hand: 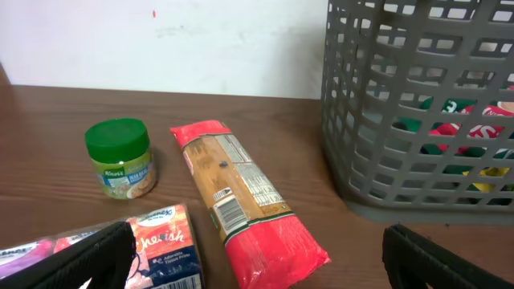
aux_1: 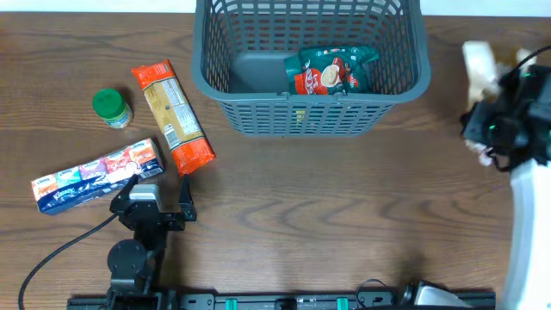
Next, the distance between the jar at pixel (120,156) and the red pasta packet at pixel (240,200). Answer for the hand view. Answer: The distance from the jar at pixel (120,156) to the red pasta packet at pixel (240,200) is 140 mm.
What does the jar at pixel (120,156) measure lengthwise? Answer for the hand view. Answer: Judging from the image, the jar at pixel (120,156) is about 100 mm long.
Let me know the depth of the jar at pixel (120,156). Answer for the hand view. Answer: In camera coordinates, the jar at pixel (120,156) has a depth of 286 mm.
